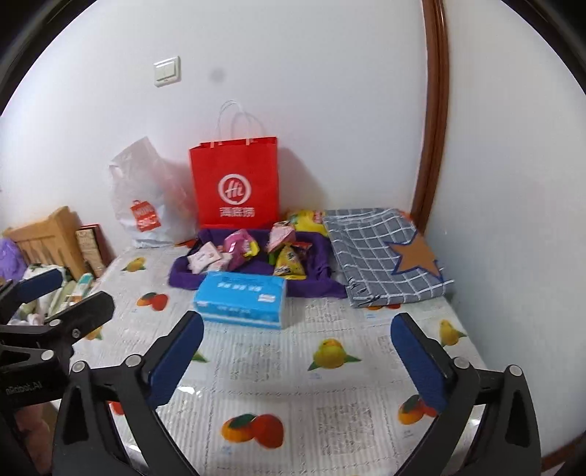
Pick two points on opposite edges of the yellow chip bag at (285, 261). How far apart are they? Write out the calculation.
True size ≈ 5.6 cm
Edge pixels: (276, 259), (302, 265)
Size in the image = √((302 − 276)² + (265 − 259)²) = 27 px
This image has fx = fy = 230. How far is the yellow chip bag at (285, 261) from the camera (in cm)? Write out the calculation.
Depth = focal length × true size / size in the image = 230 × 5.6 / 27 = 47.7 cm
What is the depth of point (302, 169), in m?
0.638
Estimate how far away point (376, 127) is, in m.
0.568
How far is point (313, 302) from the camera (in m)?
0.435
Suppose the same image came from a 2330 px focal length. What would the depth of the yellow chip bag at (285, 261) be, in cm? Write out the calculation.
Depth = focal length × true size / size in the image = 2330 × 5.6 / 27 = 483.3 cm
